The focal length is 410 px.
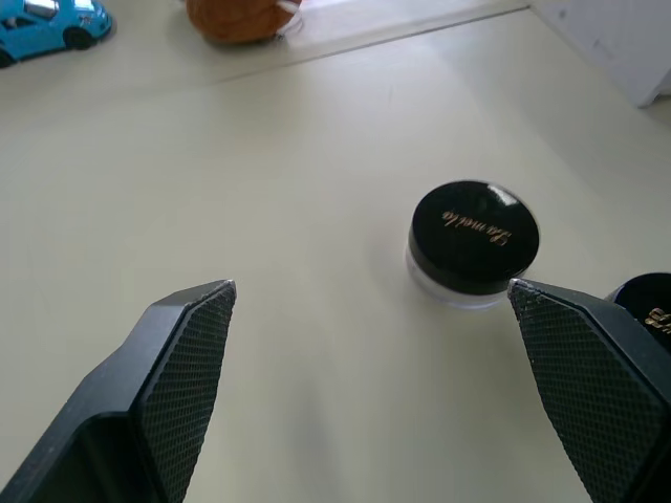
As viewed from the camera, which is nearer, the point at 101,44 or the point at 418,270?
the point at 418,270

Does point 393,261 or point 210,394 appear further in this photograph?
point 393,261

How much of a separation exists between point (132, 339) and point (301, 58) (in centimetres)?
27.3

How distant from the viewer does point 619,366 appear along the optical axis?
0.06 meters

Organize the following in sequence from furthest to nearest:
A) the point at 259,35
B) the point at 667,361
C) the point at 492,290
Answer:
1. the point at 259,35
2. the point at 492,290
3. the point at 667,361

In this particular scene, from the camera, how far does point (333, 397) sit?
15.9cm

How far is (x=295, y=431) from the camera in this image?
0.15m

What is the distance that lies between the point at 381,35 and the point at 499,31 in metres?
0.08

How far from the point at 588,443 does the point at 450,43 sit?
285mm

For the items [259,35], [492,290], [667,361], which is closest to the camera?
[667,361]

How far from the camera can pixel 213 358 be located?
8.5 centimetres

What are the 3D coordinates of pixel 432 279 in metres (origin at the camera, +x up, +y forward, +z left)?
(-0.012, 0.172, -0.041)

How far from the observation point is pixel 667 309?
0.14m

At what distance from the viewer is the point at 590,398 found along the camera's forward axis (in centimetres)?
7.1

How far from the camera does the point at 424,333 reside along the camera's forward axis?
0.17m

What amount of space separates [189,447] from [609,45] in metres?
0.31

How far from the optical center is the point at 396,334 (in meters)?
0.17

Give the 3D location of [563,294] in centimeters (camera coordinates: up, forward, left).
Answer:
(-0.9, 8.4, -4.7)

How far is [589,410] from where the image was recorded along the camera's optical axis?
0.07 m

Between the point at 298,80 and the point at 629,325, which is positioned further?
the point at 298,80

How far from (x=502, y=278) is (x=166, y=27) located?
0.32 meters

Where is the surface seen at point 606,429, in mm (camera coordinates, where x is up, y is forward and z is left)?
(-29, 67, -45)

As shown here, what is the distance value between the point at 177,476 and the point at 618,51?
1.010ft
